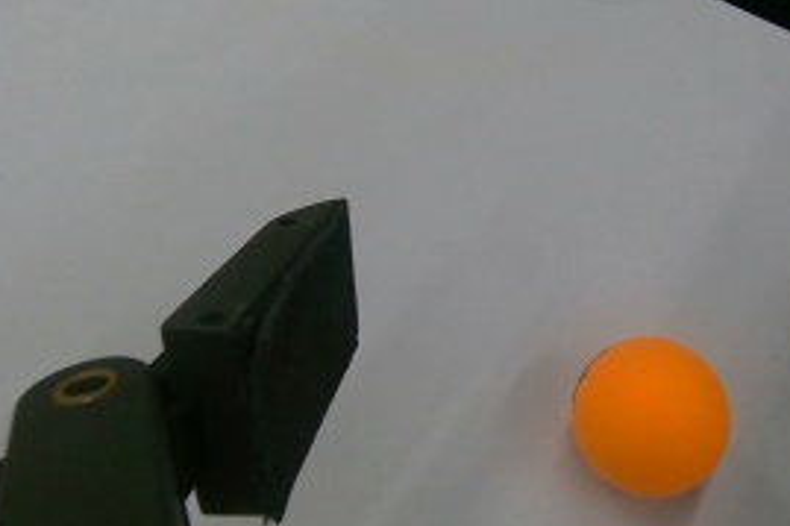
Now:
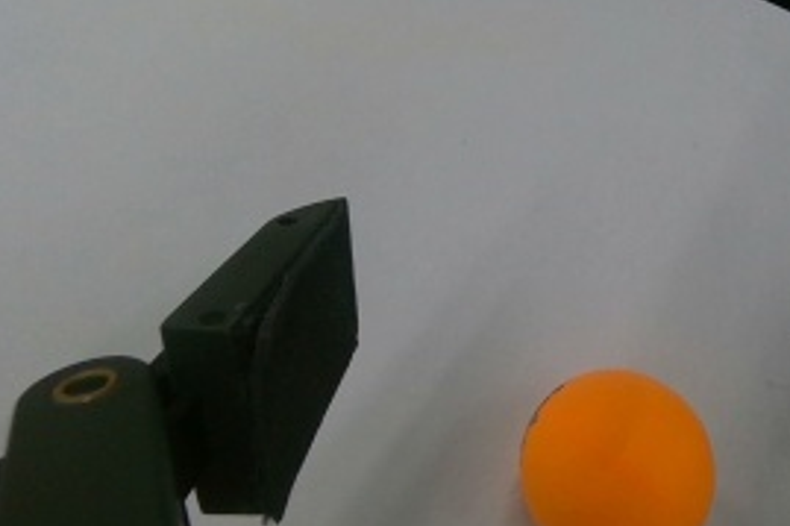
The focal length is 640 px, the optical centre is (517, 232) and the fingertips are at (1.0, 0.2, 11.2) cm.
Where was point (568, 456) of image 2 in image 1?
[613, 401]
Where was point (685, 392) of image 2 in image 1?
[707, 356]
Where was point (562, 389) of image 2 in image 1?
[606, 352]
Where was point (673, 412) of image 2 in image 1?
[697, 370]
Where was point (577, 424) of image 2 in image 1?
[620, 376]
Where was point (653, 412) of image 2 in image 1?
[680, 369]
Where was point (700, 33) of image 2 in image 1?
[716, 55]
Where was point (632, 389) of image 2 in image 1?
[664, 352]
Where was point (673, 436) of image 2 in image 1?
[697, 387]
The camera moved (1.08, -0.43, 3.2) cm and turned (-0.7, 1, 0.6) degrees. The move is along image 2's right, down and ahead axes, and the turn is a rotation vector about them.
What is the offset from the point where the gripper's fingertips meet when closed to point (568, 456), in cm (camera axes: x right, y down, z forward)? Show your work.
In image 1: (613, 401)
Lens distortion: small
Without the rotation = (613, 401) rotated by (0.7, -1, -0.6) degrees = (603, 391)
Parallax in y = 391 - 456 = -65 px
Pixels from centre = 391 - 232 = 159 px
Depth = (focal length * move down - pixels from centre * move ahead) / parallax = (640 * (-0.43) - 159 * 3.2) / (-65) = (-275.2 - 508.8) / (-65) = -784 / (-65) = 12.1 cm
Right of the camera = (x - centre x) * depth / focal length = (568 - 517) * 12.1 / 640 = 1.0 cm
Down from the camera = (y - centre y) * depth / focal length = (456 - 232) * 12.1 / 640 = 4.2 cm
From the fingertips = (right, down, depth) - fingertips = (1.0, 4.2, 12.1) - (1.0, 0.2, 11.2) = (0.0, 4.0, 0.9) cm
Would the fingertips close on that exact spot? no
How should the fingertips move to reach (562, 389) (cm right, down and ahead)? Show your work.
In image 1: (606, 352)
Lens distortion: small
Without the rotation = (606, 352) rotated by (0.7, -1, -0.6) degrees = (596, 343)
Parallax in y = 343 - 389 = -46 px
Pixels from centre = 343 - 232 = 111 px
Depth = (focal length * move down - pixels from centre * move ahead) / parallax = (640 * (-0.43) - 111 * 3.2) / (-46) = (-275.2 - 355.2) / (-46) = -630.4 / (-46) = 13.7 cm
Right of the camera = (x - centre x) * depth / focal length = (562 - 517) * 13.7 / 640 = 1.0 cm
Down from the camera = (y - centre y) * depth / focal length = (389 - 232) * 13.7 / 640 = 3.4 cm
From the fingertips = (right, down, depth) - fingertips = (1.0, 3.4, 13.7) - (1.0, 0.2, 11.2) = (0.0, 3.2, 2.5) cm
Would the fingertips close on that exact spot? no
